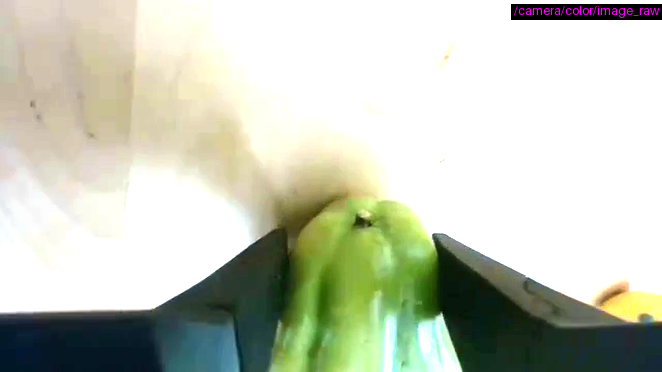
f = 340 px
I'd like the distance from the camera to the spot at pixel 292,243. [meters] 0.115 m
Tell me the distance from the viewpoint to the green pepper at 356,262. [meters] 0.083 m
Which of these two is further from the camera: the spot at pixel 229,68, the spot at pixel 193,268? the spot at pixel 193,268
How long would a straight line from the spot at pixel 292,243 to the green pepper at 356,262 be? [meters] 0.038 m
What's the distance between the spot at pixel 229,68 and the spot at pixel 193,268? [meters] 0.068 m
